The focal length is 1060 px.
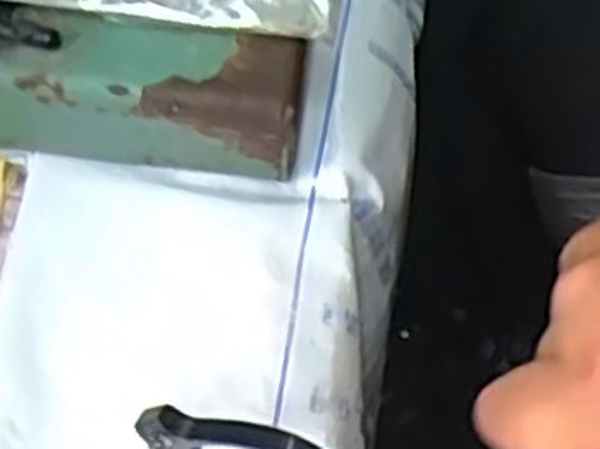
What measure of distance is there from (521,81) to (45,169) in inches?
9.51

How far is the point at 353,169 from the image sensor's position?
31.9cm

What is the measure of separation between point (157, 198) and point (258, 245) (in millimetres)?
32

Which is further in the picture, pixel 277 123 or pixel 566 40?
pixel 566 40

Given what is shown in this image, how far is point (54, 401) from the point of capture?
277mm

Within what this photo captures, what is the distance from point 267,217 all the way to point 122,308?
4.9 cm

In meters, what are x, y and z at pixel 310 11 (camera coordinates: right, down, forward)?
(0.003, -0.057, 0.282)

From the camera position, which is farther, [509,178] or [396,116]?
[509,178]

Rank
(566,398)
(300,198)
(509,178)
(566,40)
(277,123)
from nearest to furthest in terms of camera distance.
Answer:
(566,398)
(277,123)
(300,198)
(566,40)
(509,178)

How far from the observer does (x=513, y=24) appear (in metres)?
0.458

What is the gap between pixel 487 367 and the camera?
0.734m

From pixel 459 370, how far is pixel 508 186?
246 millimetres

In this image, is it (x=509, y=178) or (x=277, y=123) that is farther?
(x=509, y=178)

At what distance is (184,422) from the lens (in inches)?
9.55

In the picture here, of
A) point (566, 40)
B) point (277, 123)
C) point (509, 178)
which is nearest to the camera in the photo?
point (277, 123)

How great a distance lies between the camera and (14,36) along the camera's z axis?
27.5 centimetres

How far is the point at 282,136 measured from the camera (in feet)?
0.937

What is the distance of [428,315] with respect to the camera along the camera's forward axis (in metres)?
0.723

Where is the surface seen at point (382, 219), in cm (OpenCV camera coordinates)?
(2.5, -0.2, 32.6)

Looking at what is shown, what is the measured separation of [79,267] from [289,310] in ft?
0.195

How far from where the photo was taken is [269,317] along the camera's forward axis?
291 millimetres

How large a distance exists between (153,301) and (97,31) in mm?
74

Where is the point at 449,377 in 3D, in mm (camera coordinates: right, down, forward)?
(100, 102, 719)
